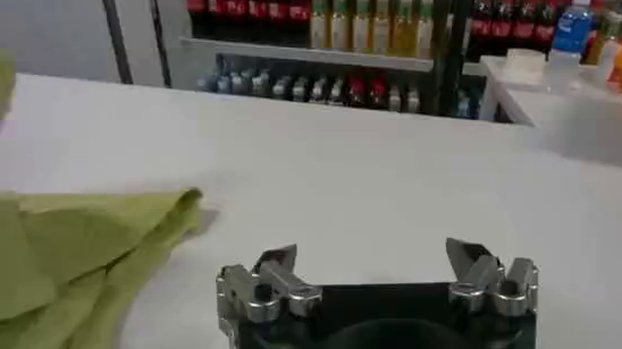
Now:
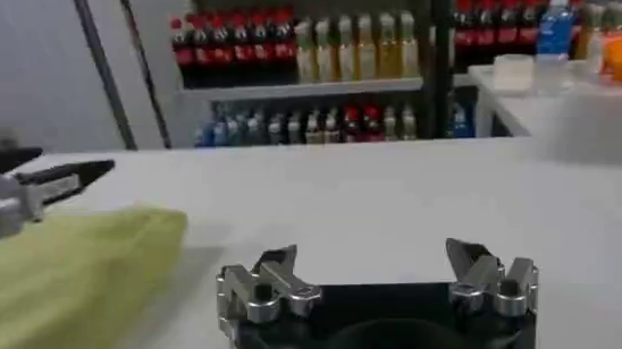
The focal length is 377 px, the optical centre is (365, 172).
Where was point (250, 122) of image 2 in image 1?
[255, 81]
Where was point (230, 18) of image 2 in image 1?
out of view
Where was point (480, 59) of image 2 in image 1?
[493, 50]
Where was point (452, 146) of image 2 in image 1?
[456, 128]
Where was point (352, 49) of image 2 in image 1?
[367, 21]
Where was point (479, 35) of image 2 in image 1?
[496, 26]
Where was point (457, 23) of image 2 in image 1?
[476, 10]
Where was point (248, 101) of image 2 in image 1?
[255, 59]
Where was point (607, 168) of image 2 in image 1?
[605, 167]
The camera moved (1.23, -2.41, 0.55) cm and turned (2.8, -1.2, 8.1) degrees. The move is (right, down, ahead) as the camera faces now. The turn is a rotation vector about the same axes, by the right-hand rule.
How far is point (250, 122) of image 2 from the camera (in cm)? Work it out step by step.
Match in image 1: (255, 81)
Lens distortion: small
With the camera's turn undone = (255, 81) rotated by (-2.8, 1.2, -8.1) degrees = (254, 116)
Shift in y = 116 - 122 = -6 px, too small to triangulate
Depth by eye ≈ 140.3 cm
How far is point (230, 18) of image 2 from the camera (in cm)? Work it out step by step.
Match in image 1: out of view, so can't triangulate
Depth by eye ≈ 127.8 cm
